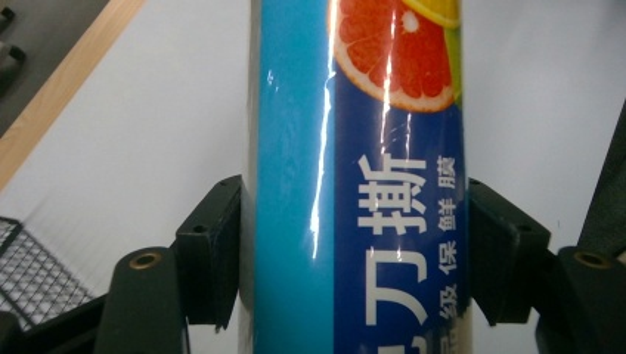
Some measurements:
the tube at pixel (355, 177) distance from lens - 65 mm
estimated depth of the surface at (328, 260) - 64 mm
deeper object, the surface at (198, 81) vs the surface at (412, 307) - The surface at (198, 81)
direct distance the surface at (595, 21)–the tube at pixel (355, 177) - 308 mm
the surface at (538, 291) z-depth - 69 mm
the surface at (287, 279)-to-surface at (182, 102) depth gap - 259 mm
measured distance the surface at (182, 102) to the surface at (287, 279) - 305 mm
the surface at (595, 21) observed depth - 250 mm
